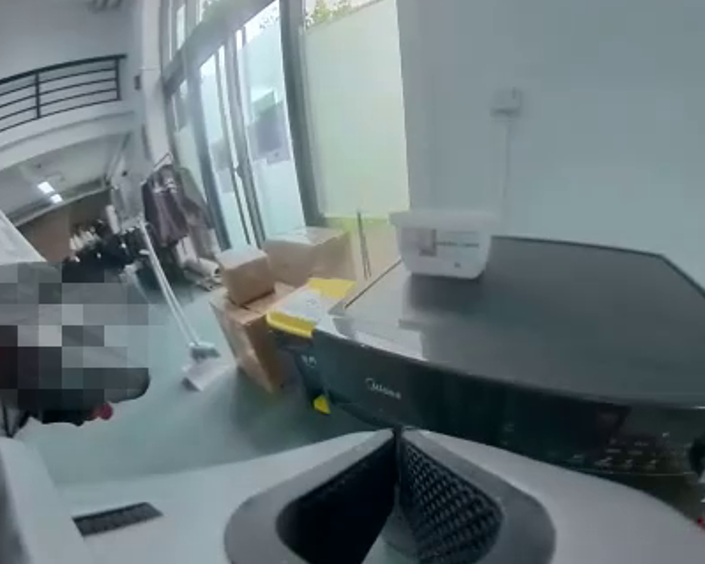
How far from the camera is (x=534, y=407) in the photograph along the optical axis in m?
0.18

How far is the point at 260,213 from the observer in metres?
2.29

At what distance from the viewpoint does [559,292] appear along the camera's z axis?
0.983 feet

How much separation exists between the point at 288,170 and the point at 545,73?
168.8cm

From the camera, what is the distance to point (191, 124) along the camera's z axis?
2578 mm

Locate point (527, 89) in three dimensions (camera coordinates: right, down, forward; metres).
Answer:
(0.519, -0.620, 0.617)

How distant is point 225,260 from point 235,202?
1387mm

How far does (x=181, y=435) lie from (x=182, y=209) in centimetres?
224.8

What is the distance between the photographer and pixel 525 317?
267 mm

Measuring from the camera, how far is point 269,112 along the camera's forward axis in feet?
5.87

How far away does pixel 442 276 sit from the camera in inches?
15.88

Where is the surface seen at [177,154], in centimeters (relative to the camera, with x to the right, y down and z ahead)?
(-229.1, -161.6, 305.5)

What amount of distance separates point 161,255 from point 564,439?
3682mm

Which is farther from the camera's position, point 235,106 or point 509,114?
point 235,106

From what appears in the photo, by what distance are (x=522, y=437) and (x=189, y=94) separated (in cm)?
352.2

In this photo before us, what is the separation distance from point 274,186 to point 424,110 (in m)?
1.50

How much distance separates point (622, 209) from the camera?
55.4cm

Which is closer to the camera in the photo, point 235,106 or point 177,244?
point 235,106

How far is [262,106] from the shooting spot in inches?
71.56

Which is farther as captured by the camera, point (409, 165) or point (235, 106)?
point (235, 106)

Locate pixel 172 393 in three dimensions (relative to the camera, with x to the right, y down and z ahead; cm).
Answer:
(-111.2, 65.1, 143.3)

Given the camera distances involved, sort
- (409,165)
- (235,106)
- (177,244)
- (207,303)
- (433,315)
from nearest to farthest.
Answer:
1. (433,315)
2. (409,165)
3. (235,106)
4. (207,303)
5. (177,244)

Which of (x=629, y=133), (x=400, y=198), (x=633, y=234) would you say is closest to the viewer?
(x=629, y=133)
